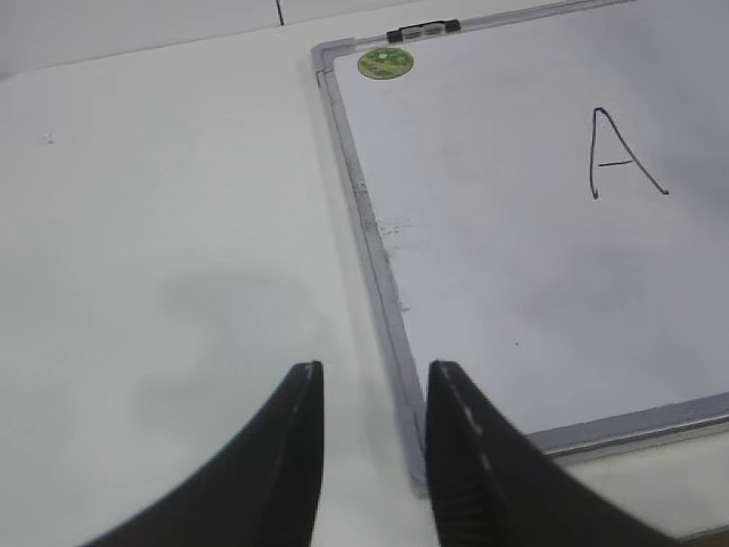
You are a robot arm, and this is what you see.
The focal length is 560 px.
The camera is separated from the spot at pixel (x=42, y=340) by 39.0 cm.
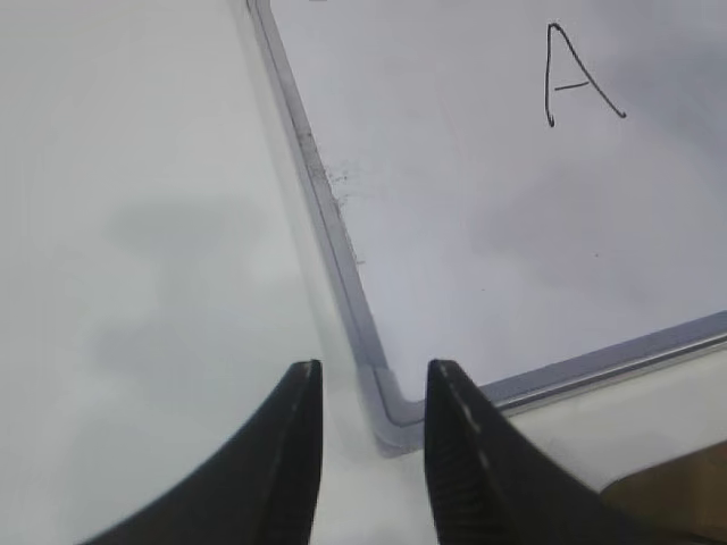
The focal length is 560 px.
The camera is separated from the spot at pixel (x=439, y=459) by 10.3 cm.
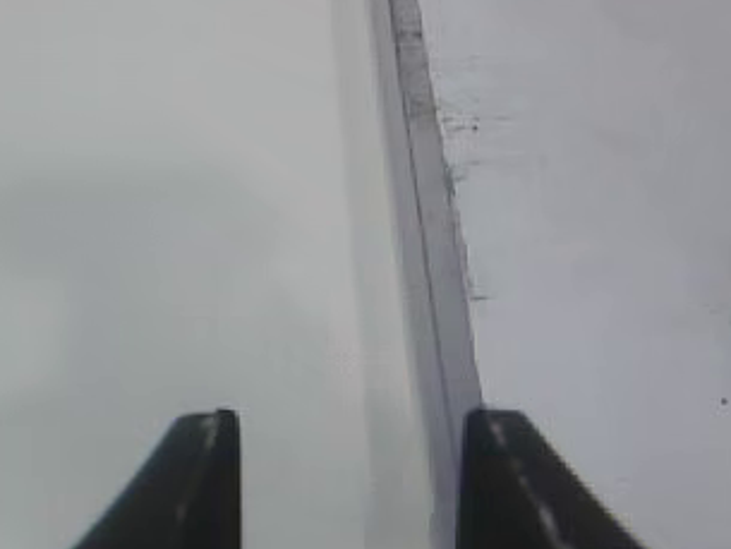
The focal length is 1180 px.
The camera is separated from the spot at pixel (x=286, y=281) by 37.9 cm.
